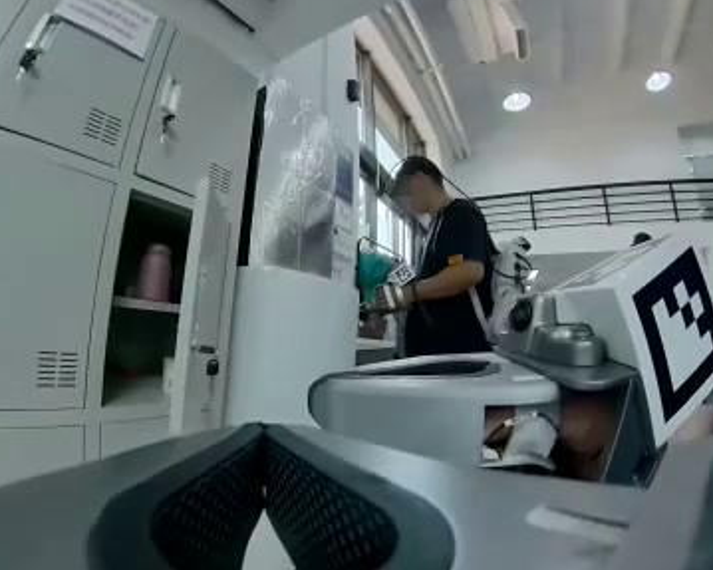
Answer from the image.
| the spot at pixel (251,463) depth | 0.3 feet |
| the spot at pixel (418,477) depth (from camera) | 0.2 feet |
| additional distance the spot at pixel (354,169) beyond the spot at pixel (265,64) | 3.0 feet |
